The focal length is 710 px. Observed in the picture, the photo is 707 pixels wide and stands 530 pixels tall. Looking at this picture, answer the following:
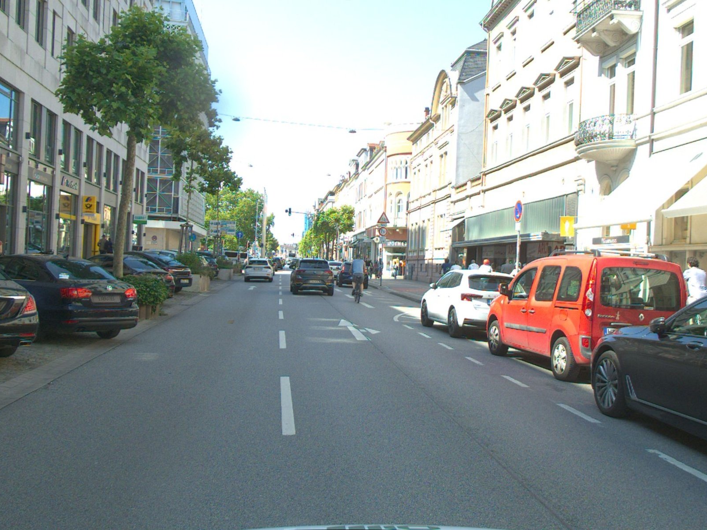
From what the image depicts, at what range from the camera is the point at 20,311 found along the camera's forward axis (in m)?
9.47

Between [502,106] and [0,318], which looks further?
[502,106]

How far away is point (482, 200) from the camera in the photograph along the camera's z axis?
40.5 meters

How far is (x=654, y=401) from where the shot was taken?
6.96 m

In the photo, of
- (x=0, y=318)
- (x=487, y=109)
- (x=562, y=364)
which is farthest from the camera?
(x=487, y=109)

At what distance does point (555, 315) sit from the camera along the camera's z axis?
10650 millimetres

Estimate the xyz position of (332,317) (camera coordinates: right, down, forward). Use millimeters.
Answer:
(-575, 1332, 19017)

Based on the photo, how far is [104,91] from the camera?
55.4ft

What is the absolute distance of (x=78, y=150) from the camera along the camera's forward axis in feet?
140

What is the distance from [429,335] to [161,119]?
824 cm

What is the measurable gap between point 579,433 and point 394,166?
238ft

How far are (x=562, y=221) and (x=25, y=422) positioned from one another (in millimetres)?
22669

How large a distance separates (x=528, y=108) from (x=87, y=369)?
28619mm

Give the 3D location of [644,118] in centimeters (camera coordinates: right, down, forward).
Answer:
(919, -441, 2262)

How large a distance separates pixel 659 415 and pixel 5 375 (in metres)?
7.77

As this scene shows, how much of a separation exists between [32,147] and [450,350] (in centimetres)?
2911

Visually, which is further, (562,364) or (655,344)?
(562,364)

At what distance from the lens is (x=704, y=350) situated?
6108 millimetres

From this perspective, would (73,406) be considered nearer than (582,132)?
Yes

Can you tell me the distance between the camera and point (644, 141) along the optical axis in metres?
22.6

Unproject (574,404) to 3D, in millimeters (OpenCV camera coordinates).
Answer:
(2558, 1539, 8294)

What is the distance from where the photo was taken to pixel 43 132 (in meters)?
35.8

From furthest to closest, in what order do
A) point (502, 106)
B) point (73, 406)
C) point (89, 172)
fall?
point (89, 172) → point (502, 106) → point (73, 406)
